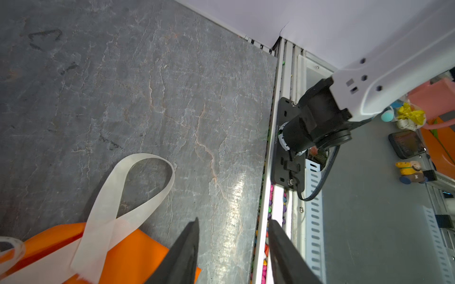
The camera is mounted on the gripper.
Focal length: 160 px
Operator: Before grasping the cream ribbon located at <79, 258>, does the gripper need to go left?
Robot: yes
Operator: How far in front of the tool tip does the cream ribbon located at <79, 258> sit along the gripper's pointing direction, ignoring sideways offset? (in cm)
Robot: Roughly 3 cm ahead of the tips.
